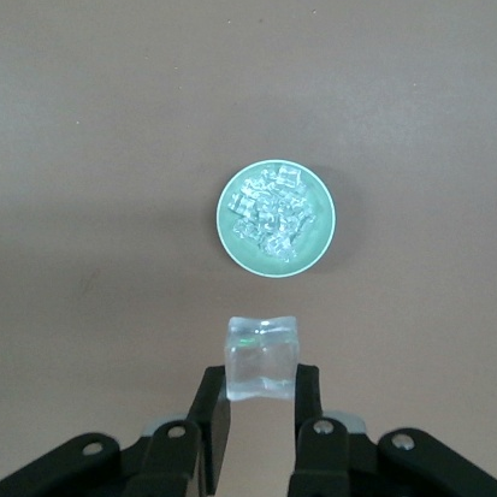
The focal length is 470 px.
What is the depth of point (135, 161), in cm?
57.5
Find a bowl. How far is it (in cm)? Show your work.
Position in the image: (314, 238)
Edge pixels: (217, 219), (335, 219)
Span in pixels = 335 - 217 = 118 px
Physical span ≈ 13.6 cm
Distance from the camera = focal length * physical span / span in pixels = 470 * 13.6 / 118 = 54.2 cm
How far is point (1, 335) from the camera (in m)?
0.610
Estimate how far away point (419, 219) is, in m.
0.576
